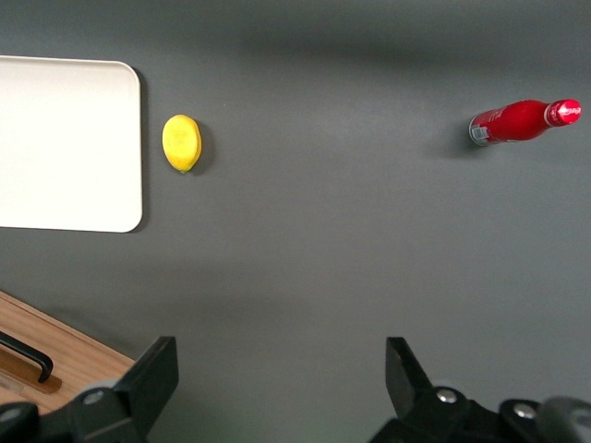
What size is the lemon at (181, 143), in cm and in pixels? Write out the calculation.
Actual span ≈ 8.6 cm
Edges: (181, 114), (181, 172)
Span in the image = 172 - 114 = 58 px
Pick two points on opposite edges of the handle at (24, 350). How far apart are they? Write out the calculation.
Actual span ≈ 7.7 cm
Edges: (10, 336), (49, 375)
Span in the image = √((49 - 10)² + (375 - 336)²) = 55 px
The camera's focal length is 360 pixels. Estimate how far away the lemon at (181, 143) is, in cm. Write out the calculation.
Distance from the camera = focal length × actual span / span in the image = 360 × 8.6 / 58 = 53.4 cm
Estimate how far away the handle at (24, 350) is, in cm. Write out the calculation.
Distance from the camera = focal length × actual span / span in the image = 360 × 7.7 / 55 = 50.4 cm
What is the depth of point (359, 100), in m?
0.56
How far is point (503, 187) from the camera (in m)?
0.59
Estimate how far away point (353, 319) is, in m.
0.62
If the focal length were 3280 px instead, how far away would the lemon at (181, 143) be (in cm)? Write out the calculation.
Distance from the camera = focal length × actual span / span in the image = 3280 × 8.6 / 58 = 486.3 cm
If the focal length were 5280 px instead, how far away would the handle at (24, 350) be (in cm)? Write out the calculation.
Distance from the camera = focal length × actual span / span in the image = 5280 × 7.7 / 55 = 739.2 cm
